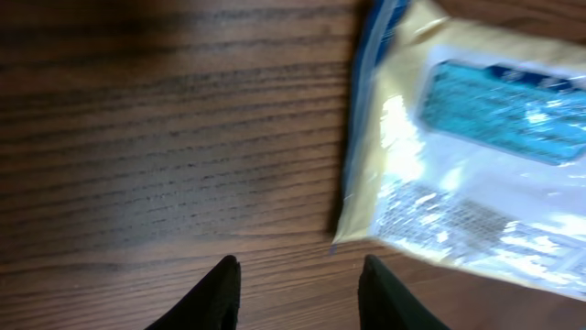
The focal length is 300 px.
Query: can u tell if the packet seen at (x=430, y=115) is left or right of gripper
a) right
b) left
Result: a
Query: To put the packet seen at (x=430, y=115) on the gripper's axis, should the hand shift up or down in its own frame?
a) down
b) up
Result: b
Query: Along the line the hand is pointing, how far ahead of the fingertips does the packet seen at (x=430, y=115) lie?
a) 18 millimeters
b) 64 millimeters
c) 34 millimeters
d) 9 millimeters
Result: b
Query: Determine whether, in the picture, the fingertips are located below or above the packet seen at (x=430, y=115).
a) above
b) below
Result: b
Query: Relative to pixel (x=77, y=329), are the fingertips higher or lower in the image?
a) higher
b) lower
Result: a
